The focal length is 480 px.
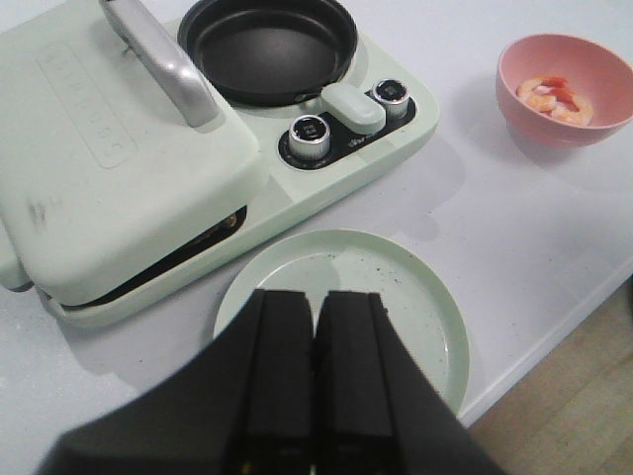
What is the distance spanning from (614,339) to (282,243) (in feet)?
3.78

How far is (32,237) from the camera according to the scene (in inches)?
11.70

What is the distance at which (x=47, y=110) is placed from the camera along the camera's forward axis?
350mm

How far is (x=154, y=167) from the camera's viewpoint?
1.035ft

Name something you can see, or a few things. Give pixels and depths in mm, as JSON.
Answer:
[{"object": "plate", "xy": [415, 298], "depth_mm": 390}]

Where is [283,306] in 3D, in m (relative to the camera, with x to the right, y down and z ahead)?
(-0.008, 0.020, 0.107)

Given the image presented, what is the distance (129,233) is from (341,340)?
0.774 feet

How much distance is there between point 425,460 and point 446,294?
325mm

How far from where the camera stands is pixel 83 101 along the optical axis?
351 millimetres

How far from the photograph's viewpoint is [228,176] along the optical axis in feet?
1.03

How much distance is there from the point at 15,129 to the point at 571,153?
0.49 metres

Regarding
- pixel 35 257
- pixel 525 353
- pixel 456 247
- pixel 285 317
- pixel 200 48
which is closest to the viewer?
pixel 285 317

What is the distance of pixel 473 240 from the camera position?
42.7 cm

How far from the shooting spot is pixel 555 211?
0.45 metres

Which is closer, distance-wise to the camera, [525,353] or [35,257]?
[35,257]

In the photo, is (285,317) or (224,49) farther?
(224,49)

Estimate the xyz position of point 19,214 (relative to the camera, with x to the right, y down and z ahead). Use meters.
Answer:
(-0.187, -0.001, 0.307)

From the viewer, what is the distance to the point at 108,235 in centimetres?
29.5
